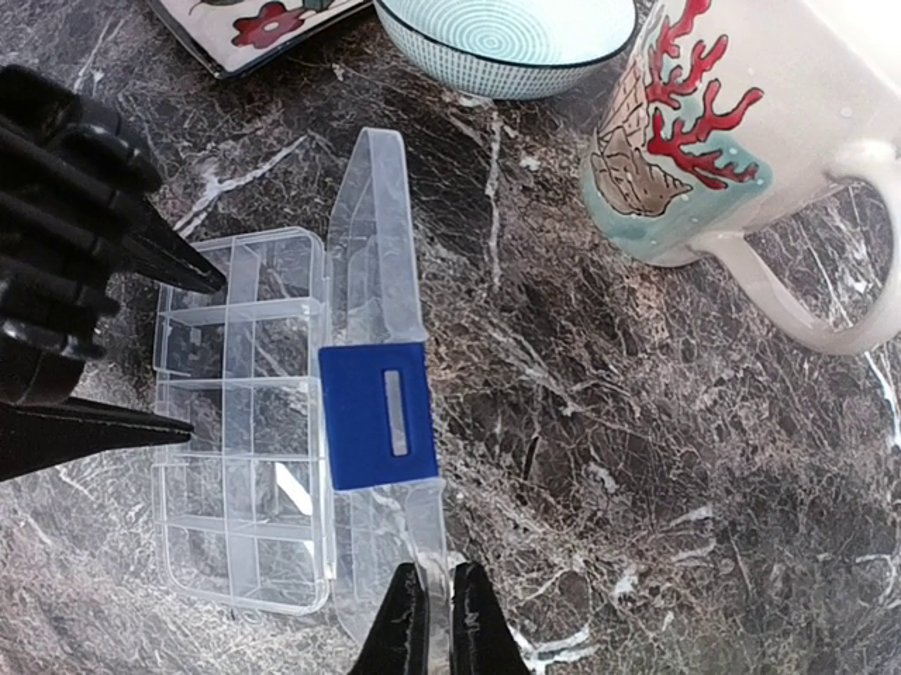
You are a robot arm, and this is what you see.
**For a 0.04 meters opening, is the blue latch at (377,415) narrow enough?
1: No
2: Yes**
2

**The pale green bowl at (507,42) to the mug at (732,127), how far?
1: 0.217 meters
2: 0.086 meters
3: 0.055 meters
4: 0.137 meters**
4

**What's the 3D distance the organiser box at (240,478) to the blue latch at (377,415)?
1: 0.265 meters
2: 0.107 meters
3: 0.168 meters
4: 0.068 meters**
2

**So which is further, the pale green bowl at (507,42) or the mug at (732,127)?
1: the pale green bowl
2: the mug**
1

